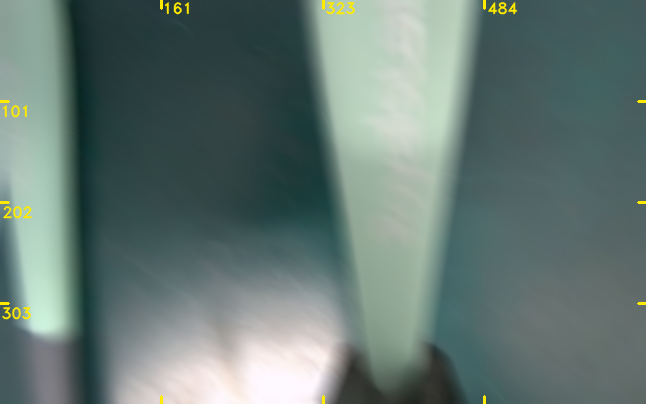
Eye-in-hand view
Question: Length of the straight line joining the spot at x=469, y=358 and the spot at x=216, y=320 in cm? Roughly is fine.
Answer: 10 centimeters

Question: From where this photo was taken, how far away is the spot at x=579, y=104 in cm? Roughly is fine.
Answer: 15 centimeters

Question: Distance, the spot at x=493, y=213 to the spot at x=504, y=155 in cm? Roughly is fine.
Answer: 2 centimeters

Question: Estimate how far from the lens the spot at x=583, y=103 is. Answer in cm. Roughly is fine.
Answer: 15 centimeters

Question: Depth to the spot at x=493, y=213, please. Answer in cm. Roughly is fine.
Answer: 15 centimeters

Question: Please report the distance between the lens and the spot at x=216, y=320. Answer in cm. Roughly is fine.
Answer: 16 centimeters

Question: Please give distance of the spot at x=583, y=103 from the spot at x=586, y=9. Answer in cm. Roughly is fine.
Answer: 4 centimeters

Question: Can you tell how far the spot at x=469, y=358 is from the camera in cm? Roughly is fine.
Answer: 17 centimeters

